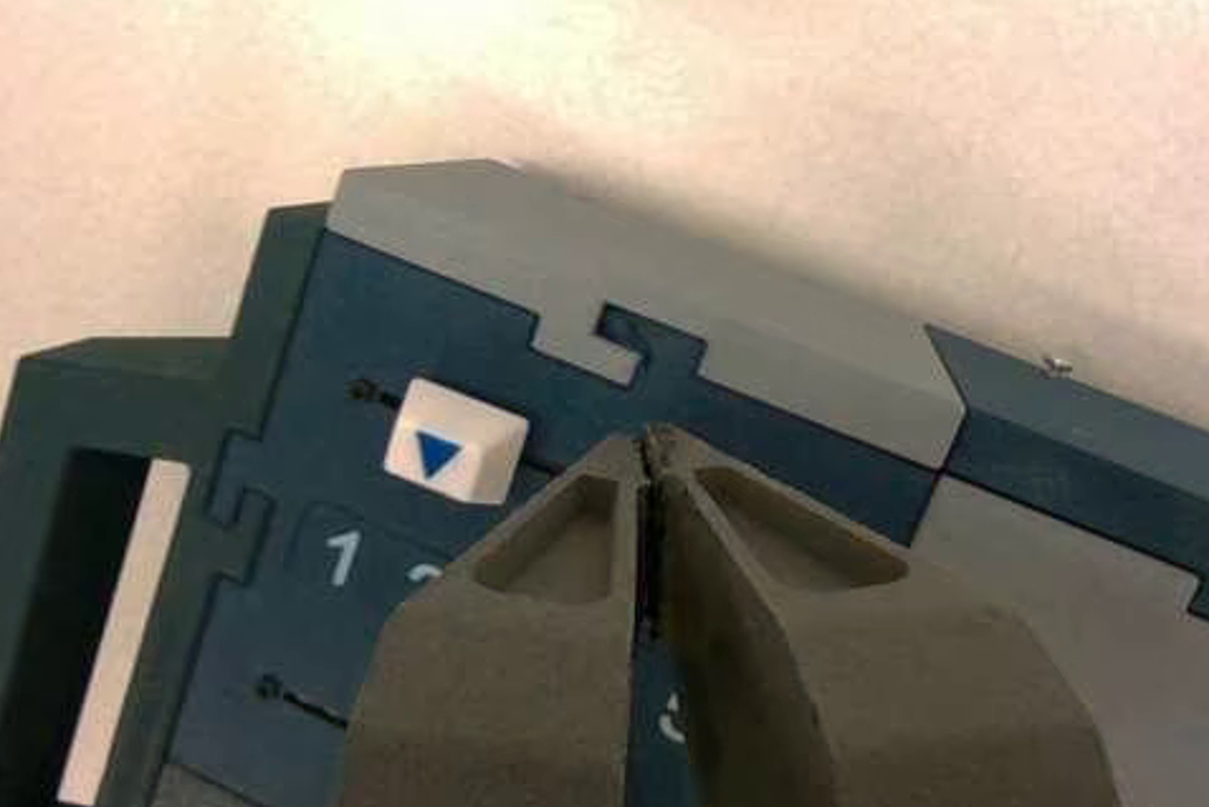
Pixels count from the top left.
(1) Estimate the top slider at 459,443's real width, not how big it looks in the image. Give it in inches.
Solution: 0.8 in
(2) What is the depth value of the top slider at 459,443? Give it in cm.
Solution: 15.8 cm
